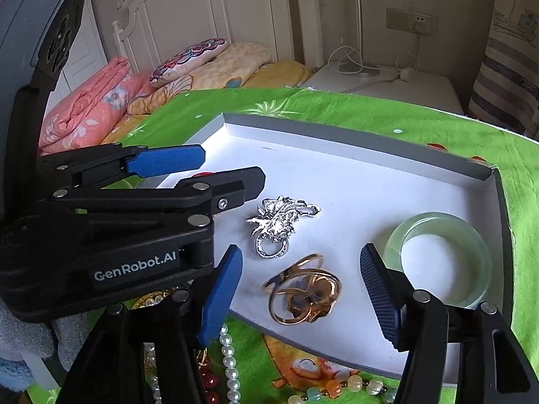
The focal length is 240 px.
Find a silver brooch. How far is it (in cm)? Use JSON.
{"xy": [283, 211], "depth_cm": 17.0}
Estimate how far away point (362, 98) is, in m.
0.308
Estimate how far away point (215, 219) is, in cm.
18.9
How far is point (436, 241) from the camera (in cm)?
15.3
